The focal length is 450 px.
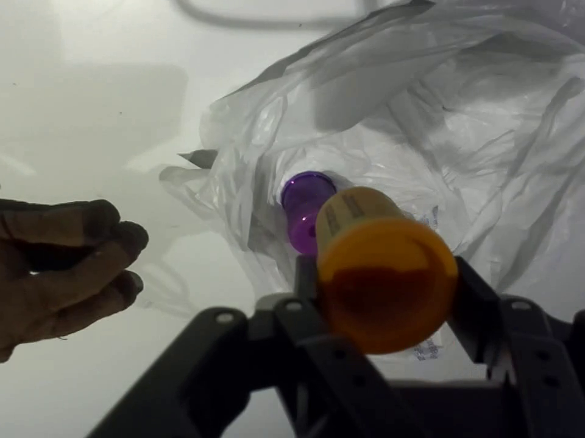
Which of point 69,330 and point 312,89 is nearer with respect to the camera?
point 312,89

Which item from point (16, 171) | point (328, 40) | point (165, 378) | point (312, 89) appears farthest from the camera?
point (16, 171)

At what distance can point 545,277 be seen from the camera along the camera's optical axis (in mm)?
463

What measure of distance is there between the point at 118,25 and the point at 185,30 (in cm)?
4.1

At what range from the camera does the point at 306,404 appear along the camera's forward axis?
0.337 feet

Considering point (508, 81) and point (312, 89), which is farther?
point (508, 81)

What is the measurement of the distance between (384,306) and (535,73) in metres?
0.25

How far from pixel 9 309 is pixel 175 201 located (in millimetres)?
136

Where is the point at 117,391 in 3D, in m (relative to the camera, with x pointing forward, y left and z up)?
(0.495, 0.192, -0.191)

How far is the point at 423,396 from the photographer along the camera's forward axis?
92 millimetres

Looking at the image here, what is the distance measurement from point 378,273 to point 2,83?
28.6 cm

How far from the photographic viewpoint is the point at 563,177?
13.02 inches

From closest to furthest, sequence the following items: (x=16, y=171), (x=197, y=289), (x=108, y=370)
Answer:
(x=16, y=171), (x=197, y=289), (x=108, y=370)

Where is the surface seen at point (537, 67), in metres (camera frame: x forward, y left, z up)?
(0.312, -0.172, 0.106)

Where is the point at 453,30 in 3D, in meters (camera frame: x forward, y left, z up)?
(0.250, -0.090, 0.106)

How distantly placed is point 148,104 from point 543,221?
12.29 inches

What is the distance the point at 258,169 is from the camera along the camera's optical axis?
29.4 centimetres

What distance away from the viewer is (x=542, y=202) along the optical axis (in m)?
0.35

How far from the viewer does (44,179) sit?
0.34 m

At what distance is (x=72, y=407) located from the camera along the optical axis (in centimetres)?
50.4

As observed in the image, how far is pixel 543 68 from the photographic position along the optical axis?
0.31 metres

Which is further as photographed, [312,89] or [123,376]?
[123,376]

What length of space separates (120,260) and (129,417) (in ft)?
0.94
